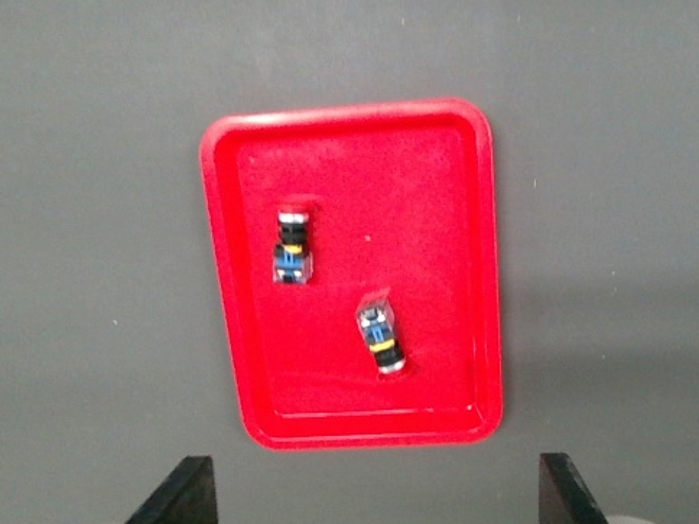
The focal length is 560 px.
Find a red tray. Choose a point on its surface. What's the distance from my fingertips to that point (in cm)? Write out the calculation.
Where the fingertips would meet: pixel (379, 492), depth ≈ 16.4 cm
Red tray: pixel (392, 179), depth ≈ 53.4 cm
Forward = object depth − fingertip depth = 53.4 − 16.4 = 37.0 cm
Right of the fingertips ≈ -1.1 cm
Down from the fingertips ≈ -15.8 cm
Straight-line distance = √(forward² + right² + down²) = √(37.0² + (-1.1)² + (-15.8)²) = 40.2 cm
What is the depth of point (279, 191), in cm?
54.3
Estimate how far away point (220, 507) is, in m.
0.632
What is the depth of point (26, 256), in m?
0.572
